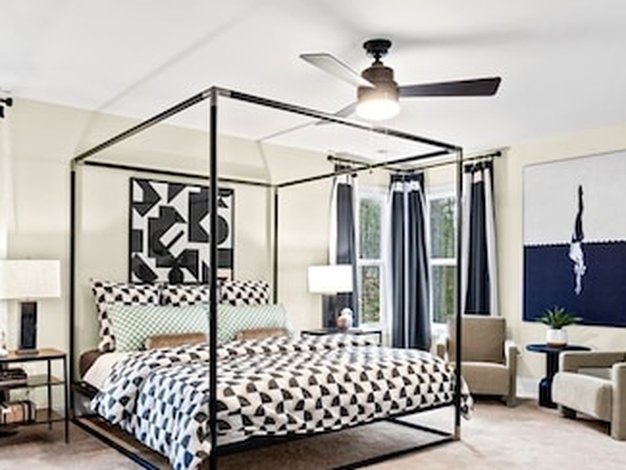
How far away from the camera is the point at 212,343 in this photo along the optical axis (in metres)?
3.06

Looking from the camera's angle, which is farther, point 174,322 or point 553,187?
point 553,187

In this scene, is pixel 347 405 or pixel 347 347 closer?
pixel 347 405

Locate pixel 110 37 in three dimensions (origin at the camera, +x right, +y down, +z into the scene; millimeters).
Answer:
(-1220, -1173, 3754)

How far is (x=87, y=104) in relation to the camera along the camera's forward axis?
16.7 ft

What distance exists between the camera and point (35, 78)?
4.45 meters

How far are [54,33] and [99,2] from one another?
57 cm

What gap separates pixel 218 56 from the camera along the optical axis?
408 cm

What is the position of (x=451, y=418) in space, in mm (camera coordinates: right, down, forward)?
(1186, 1586, 5153)

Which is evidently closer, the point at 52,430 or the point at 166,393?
the point at 166,393

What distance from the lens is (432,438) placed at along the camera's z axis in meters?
4.54

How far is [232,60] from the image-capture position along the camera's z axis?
4152 millimetres

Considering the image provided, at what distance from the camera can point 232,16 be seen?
11.4 ft

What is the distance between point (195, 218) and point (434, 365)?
8.86ft

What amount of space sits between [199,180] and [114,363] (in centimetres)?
215

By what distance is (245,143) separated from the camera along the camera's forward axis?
20.7 ft

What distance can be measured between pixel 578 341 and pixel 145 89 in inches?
183

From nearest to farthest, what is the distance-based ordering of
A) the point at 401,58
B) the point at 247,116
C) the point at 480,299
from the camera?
the point at 401,58 < the point at 247,116 < the point at 480,299

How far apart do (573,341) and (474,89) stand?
3.48 m

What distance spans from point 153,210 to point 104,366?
5.57 ft

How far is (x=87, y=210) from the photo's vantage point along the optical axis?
17.0 feet

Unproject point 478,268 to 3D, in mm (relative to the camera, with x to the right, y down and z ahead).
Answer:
(1817, 390, 6789)

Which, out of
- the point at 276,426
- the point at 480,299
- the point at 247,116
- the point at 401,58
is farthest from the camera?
the point at 480,299
